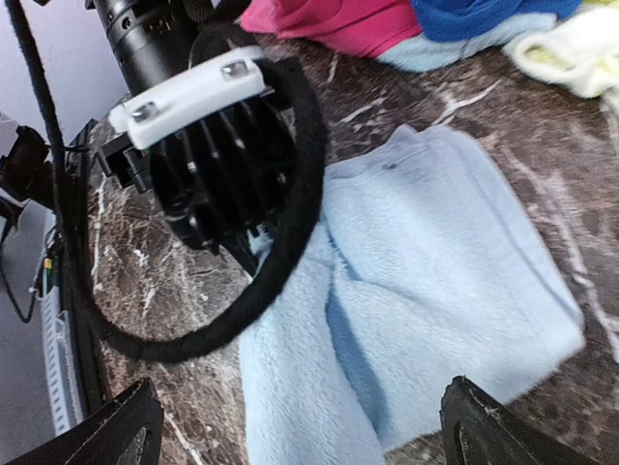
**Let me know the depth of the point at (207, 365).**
Somewhere near 21.1cm.

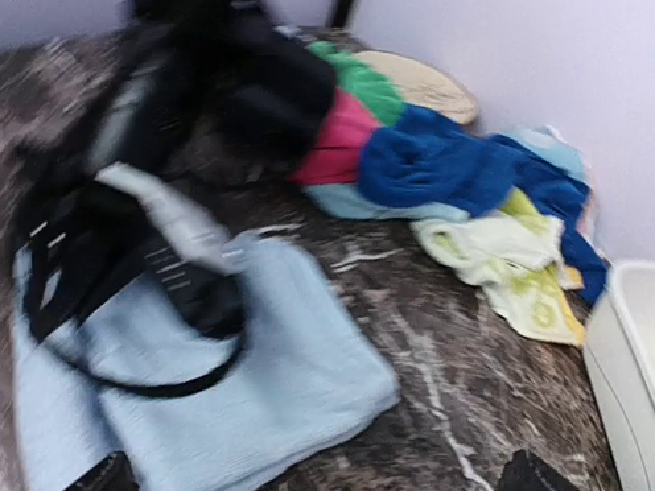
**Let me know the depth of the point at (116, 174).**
Somewhere near 20.2cm.

